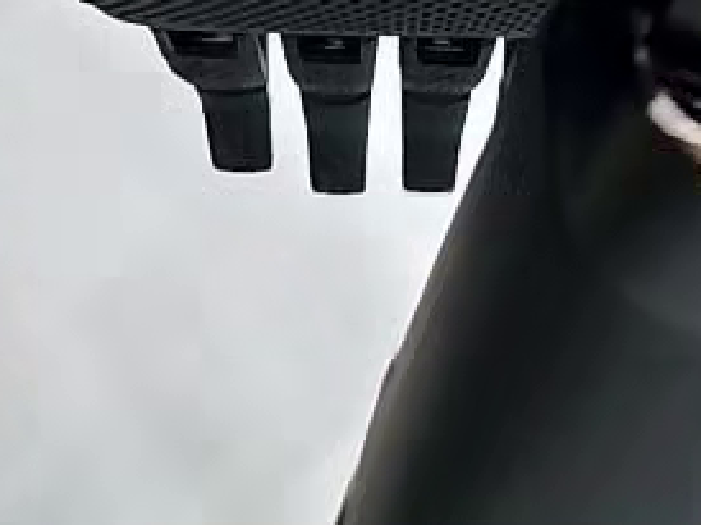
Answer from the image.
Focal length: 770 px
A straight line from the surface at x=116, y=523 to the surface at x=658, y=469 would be 55.4 cm long.
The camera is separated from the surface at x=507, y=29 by 7.9 cm.
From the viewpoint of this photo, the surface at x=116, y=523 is 56.2 cm away.
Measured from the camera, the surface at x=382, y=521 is 8.4 cm away.
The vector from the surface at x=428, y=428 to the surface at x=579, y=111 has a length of 3.5 cm.
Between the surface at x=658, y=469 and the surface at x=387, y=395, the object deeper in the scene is the surface at x=387, y=395.
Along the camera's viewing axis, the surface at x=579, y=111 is 5.8 cm out.
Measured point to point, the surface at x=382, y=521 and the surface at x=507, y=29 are 5.3 cm apart.
